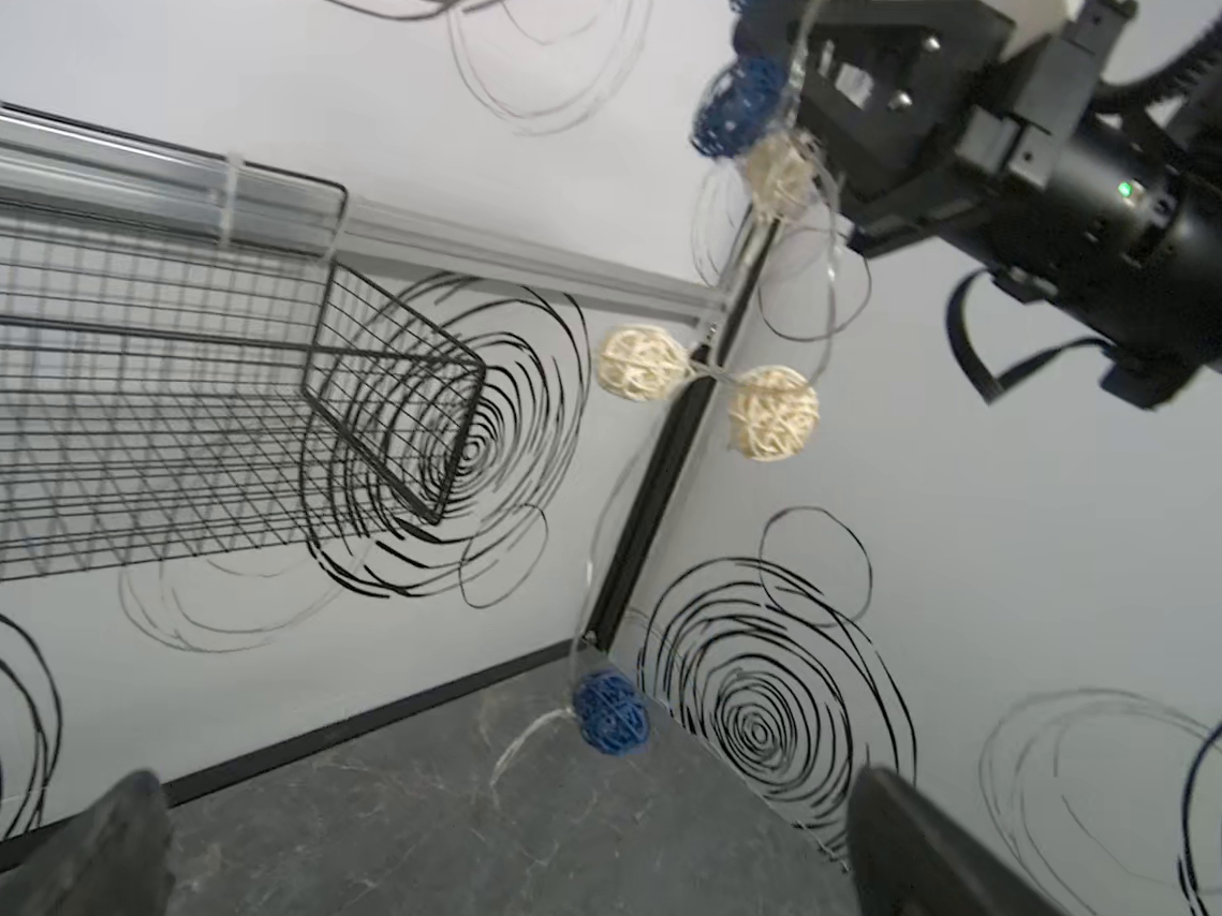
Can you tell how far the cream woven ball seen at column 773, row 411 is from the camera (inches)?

10.2

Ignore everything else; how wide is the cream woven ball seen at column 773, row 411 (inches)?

1.2

